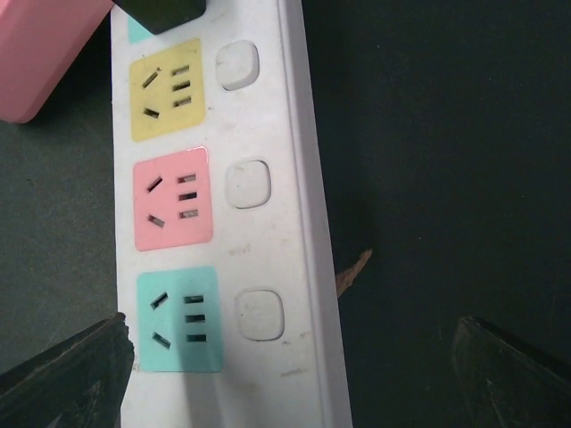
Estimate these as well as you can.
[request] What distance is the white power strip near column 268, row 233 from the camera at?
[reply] ~11.1cm
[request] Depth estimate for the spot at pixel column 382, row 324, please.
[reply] ~15.5cm
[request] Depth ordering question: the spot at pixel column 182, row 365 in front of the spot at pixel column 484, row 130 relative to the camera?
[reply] Yes
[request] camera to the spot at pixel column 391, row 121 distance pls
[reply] ~16.9cm
